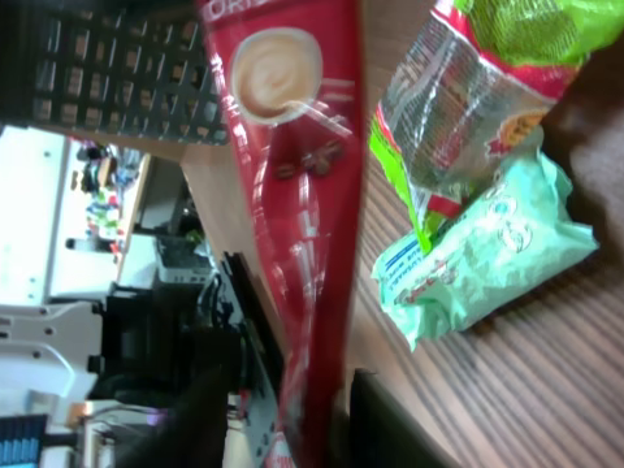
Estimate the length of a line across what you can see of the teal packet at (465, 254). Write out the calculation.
Real size ≈ 10.9 cm
Endpoints: (381, 305), (569, 194)
Size in pixels = √((569 − 381)² + (305 − 194)²) = 218 px
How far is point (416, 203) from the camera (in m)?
0.212
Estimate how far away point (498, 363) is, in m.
0.214
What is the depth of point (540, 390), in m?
0.195
